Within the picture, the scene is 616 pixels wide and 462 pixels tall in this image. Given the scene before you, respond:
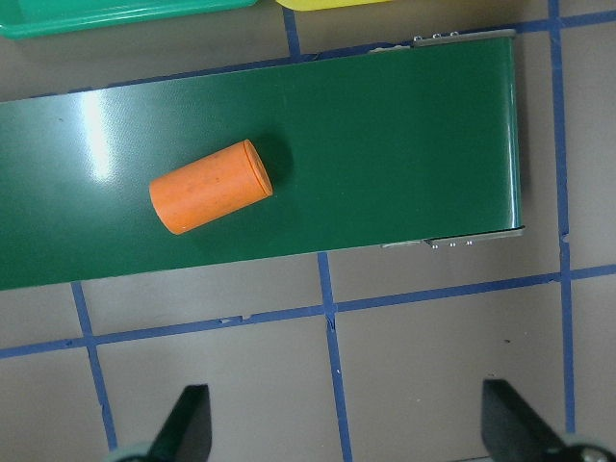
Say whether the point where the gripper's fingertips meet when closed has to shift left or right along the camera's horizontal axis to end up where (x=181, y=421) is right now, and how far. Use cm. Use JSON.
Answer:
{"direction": "left", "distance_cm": 4.6}

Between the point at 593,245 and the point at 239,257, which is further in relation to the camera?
the point at 593,245

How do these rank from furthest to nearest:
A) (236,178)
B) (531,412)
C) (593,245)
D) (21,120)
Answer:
(593,245) > (21,120) > (236,178) > (531,412)

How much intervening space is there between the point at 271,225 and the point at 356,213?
7.0 cm

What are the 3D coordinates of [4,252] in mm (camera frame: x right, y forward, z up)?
(-251, 366, -18)

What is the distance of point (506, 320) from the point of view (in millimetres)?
454

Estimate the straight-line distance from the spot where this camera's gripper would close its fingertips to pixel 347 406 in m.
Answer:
0.336

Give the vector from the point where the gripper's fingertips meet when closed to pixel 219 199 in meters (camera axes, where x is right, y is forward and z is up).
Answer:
(-0.079, 0.176, 0.081)

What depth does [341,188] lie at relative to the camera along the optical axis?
36.0 centimetres

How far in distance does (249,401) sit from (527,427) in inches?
15.52

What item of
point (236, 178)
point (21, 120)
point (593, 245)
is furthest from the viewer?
point (593, 245)

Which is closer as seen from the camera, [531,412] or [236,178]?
[531,412]

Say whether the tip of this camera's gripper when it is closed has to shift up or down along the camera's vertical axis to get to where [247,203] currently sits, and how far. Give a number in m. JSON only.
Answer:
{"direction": "up", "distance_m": 0.079}

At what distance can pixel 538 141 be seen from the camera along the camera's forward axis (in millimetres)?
422

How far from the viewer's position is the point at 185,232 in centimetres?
36.7

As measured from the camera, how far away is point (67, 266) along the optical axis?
36.8 centimetres

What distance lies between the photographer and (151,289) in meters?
0.446

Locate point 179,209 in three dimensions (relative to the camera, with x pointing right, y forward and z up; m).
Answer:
(-0.098, 0.337, 0.016)

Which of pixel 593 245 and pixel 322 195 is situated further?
pixel 593 245

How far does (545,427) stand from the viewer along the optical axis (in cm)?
11.3

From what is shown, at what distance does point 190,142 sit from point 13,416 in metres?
0.362

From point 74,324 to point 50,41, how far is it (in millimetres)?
271

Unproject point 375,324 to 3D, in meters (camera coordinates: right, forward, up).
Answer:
(0.067, 0.454, -0.095)

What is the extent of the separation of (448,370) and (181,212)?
31.3cm

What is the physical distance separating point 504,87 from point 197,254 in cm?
27.7

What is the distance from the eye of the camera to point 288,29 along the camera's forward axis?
0.404 m

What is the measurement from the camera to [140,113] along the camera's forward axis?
1.155 ft
